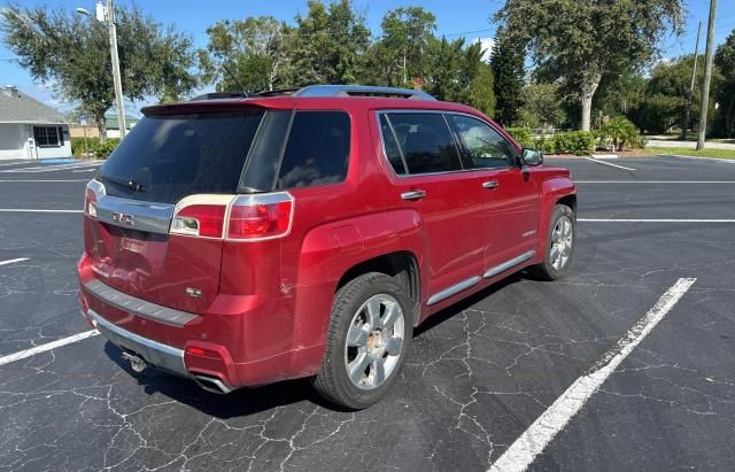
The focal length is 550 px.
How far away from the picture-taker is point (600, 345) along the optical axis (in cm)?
412

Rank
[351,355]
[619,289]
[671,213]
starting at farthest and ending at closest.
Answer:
[671,213] → [619,289] → [351,355]

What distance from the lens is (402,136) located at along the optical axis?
3582mm

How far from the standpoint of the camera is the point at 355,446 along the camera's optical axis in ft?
9.53

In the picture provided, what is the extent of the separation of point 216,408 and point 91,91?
40294 millimetres

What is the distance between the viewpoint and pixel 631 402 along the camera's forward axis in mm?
3279

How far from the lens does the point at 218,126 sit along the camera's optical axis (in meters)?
2.92

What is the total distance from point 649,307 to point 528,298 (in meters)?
1.03

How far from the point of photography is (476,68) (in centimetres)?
5303

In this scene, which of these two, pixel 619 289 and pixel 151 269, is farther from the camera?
pixel 619 289

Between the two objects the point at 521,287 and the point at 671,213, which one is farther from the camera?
the point at 671,213

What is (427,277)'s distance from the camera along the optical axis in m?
3.64

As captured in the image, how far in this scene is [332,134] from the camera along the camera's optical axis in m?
3.09

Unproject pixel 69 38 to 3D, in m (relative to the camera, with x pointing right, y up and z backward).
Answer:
(-20.22, 13.40, -37.62)

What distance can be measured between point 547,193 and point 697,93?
58191 millimetres

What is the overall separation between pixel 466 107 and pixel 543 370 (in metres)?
2.08

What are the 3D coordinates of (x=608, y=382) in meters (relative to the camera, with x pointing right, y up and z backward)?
(1.53, -0.94, -3.53)

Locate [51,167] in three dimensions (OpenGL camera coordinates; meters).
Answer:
(-15.81, 3.44, -27.72)

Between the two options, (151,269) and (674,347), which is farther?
(674,347)

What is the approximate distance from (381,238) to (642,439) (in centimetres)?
173

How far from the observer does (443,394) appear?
3.44 meters

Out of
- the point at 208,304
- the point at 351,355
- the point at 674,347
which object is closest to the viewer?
the point at 208,304

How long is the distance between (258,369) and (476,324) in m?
2.39
